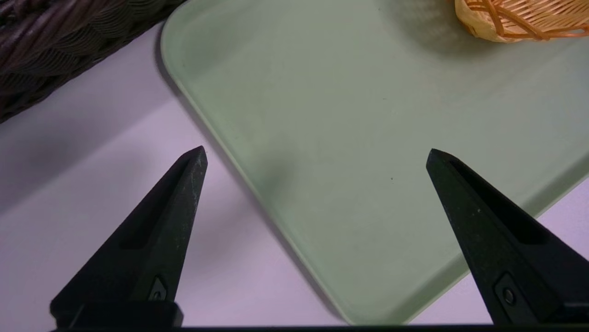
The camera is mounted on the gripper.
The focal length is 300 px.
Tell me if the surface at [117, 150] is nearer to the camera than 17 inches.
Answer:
Yep
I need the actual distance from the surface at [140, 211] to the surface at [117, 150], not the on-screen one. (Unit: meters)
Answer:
~0.144 meters
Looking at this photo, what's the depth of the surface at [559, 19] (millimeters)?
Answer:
~207 millimeters
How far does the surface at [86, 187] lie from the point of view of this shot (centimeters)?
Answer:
~20.1 centimeters
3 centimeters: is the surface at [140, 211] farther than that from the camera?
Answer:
Yep
